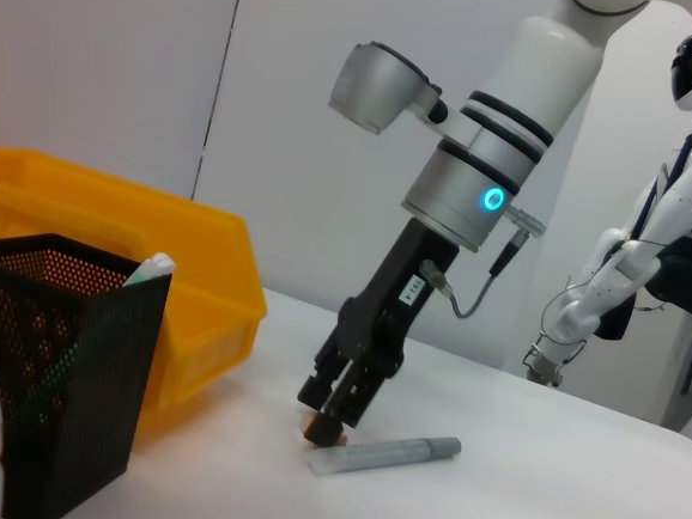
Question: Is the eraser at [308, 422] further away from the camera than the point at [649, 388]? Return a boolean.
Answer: False

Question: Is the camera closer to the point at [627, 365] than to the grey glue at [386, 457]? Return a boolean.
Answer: False

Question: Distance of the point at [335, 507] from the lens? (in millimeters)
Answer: Approximately 405 millimeters.

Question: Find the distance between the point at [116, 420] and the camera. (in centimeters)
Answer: 34.9 centimeters, roughly.

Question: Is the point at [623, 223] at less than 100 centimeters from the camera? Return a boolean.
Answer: False

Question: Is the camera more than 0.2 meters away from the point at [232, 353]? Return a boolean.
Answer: True

